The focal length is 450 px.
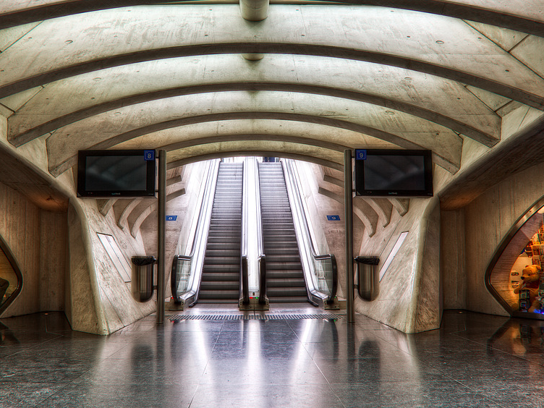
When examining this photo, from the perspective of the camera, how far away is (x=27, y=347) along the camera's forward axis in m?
5.61

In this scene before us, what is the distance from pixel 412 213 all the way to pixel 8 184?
8493 mm

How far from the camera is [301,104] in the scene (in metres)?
8.32

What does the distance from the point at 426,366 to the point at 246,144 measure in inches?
293

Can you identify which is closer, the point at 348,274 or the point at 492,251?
the point at 348,274

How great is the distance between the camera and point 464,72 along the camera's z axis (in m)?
5.83

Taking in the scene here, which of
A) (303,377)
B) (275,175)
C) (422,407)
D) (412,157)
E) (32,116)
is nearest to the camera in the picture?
(422,407)

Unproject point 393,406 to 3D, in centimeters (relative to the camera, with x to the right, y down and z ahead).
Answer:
(90, 151, 333)

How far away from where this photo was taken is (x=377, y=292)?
31.7 ft

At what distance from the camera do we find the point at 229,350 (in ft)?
17.7

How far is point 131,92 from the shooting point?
6.96 metres

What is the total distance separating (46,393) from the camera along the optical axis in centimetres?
357

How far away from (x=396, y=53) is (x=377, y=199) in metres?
6.74

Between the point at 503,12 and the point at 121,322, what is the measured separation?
7194mm

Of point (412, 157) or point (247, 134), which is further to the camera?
point (247, 134)

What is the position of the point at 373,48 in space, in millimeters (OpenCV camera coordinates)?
(1283, -1975, 5758)

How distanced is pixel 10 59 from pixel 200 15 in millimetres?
2496

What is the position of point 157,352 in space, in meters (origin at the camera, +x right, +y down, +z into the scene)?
(-1.39, 1.81, 5.31)

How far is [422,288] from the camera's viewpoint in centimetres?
795

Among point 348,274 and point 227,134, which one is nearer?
point 348,274

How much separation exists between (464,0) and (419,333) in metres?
4.80

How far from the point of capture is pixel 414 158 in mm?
8174

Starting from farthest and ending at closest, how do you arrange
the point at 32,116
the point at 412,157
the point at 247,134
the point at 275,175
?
the point at 275,175 → the point at 247,134 → the point at 412,157 → the point at 32,116
